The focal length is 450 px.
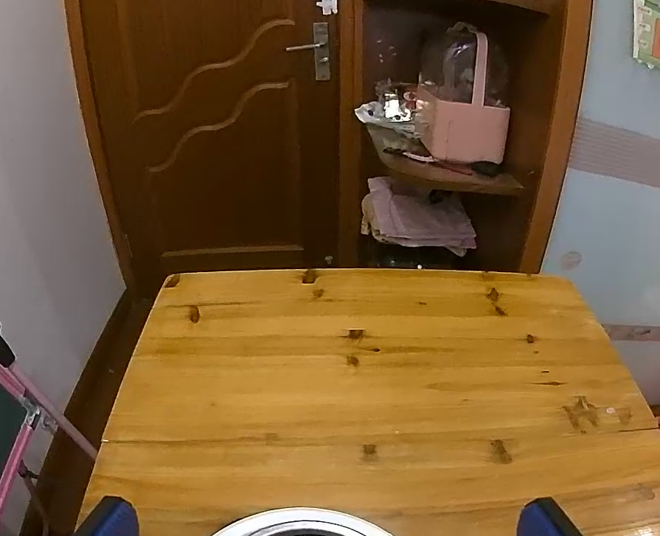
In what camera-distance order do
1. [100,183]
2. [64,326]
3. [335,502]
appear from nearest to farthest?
1. [335,502]
2. [64,326]
3. [100,183]

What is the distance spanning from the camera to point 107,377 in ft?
4.621

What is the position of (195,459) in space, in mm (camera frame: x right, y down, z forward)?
(-137, 188, 413)

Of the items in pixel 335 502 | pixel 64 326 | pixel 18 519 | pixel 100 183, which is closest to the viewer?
pixel 335 502

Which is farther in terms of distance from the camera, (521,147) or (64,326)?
(64,326)

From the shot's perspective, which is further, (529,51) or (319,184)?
(319,184)

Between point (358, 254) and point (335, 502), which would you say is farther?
point (358, 254)

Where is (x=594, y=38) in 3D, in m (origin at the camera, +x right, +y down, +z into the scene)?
(0.497, -0.480, 0.695)

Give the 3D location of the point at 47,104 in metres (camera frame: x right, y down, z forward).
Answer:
(-0.828, -0.548, 1.124)

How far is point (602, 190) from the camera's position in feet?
2.862

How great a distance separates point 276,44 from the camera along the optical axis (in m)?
1.298

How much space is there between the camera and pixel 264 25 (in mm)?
1262

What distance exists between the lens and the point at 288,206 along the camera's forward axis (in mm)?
1607

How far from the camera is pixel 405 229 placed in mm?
1223

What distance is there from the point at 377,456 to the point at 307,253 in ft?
4.332

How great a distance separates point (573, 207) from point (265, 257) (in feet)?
3.696

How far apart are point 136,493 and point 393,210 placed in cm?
105.6

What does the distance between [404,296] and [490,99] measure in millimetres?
583

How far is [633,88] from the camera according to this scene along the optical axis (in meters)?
0.741

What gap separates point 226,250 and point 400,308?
3.883 ft

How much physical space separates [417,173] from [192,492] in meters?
0.777

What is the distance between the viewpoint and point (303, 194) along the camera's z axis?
1584mm

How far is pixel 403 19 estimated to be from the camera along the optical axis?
1.242 metres
